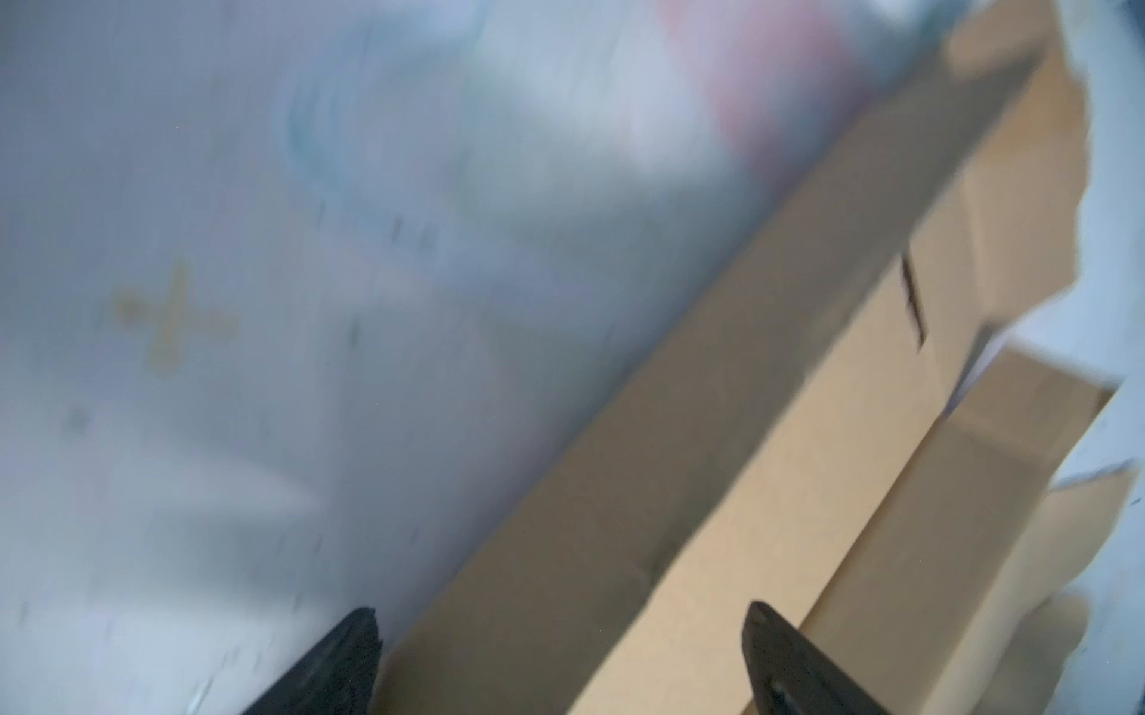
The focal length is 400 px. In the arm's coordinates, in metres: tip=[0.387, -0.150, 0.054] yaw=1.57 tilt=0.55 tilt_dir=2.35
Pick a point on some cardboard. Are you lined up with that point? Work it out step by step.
Cardboard: pixel (992, 460)
Spot straight below the gripper: (501, 544)
Offset right in the image: about 0.274 m
Offset up in the image: about 0.002 m
Image right, in the arm's axes = (cos(yaw), sin(yaw)) = (cos(1.57), sin(1.57)) = (0.001, 1.000)
Image up, in the arm's axes = (-sin(yaw), cos(yaw)) = (-1.000, 0.001)
Move = offset right * image right + offset up * image up = 0.274 * (0.001, 1.000) + 0.002 * (-1.000, 0.001) = (-0.002, 0.274) m
Goal = tip + move = (0.387, -0.150) + (-0.002, 0.274) = (0.385, 0.124) m
Distance to move = sqrt((-0.002)^2 + 0.274^2) = 0.274 m
Lined up (within 0.02 m)? 0.274 >= 0.02, so no
